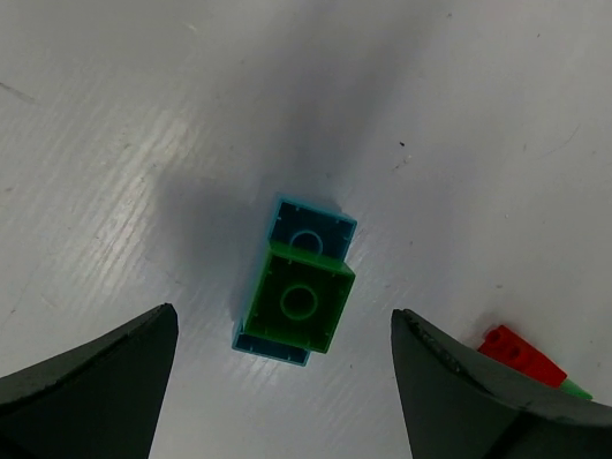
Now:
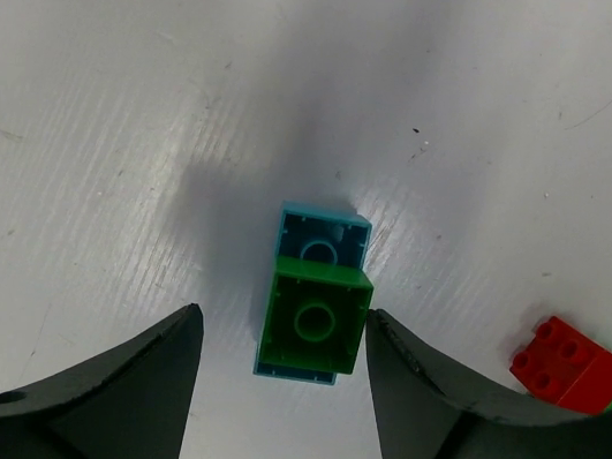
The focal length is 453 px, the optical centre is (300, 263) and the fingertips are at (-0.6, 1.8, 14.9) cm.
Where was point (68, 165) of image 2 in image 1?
[76, 132]
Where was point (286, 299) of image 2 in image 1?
[274, 279]
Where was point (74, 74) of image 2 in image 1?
[96, 48]
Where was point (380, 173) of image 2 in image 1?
[366, 179]
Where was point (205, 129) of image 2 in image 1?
[213, 117]
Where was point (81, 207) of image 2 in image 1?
[83, 173]
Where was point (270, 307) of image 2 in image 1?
[260, 283]
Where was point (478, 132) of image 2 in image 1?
[455, 152]
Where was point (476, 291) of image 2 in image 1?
[438, 295]
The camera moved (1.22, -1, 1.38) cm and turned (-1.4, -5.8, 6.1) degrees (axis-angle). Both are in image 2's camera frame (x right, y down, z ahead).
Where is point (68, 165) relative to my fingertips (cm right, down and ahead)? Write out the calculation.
Match in image 1: (76, 132)
Lens distortion: small
Corrected for the turn = (76, 132) rotated by (1.4, 5.8, -6.1) degrees = (117, 147)
Parallax in x = 117 - 68 = 49 px
Pixels from centre = 117 - 300 = -183 px
Depth = (focal length * move right - pixels from centre * move ahead) / parallax = (453 * 1.22 - (-183) * 1.38) / 49 = (552.66 - (-252.54)) / 49 = 805.2 / 49 = 16.4 cm
Right of the camera = (x - centre x) * depth / focal length = (68 - 300) * 16.4 / 453 = -8.4 cm
Down from the camera = (y - centre y) * depth / focal length = (165 - 263) * 16.4 / 453 = -3.5 cm
From the fingertips = (right, down, depth) - fingertips = (-8.4, -3.5, 16.4) - (-0.6, 1.8, 14.9) = (-7.8, -5.3, 1.5) cm
If I closed now, would that point be between the fingertips? no
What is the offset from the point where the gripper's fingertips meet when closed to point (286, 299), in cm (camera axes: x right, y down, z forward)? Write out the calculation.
Match in image 1: (274, 279)
Lens distortion: small
Corrected for the turn = (274, 279) rotated by (1.4, 5.8, -6.1) degrees = (321, 268)
Parallax in x = 321 - 286 = 35 px
Pixels from centre = 321 - 300 = 21 px
Depth = (focal length * move right - pixels from centre * move ahead) / parallax = (453 * 1.22 - 21 * 1.38) / 35 = (552.66 - 28.98) / 35 = 523.68 / 35 = 15.0 cm
Right of the camera = (x - centre x) * depth / focal length = (286 - 300) * 15.0 / 453 = -0.5 cm
Down from the camera = (y - centre y) * depth / focal length = (299 - 263) * 15.0 / 453 = 1.2 cm
From the fingertips = (right, down, depth) - fingertips = (-0.5, 1.2, 15.0) - (-0.6, 1.8, 14.9) = (0.1, -0.6, 0.1) cm
If I closed now, would that point be between the fingertips? yes
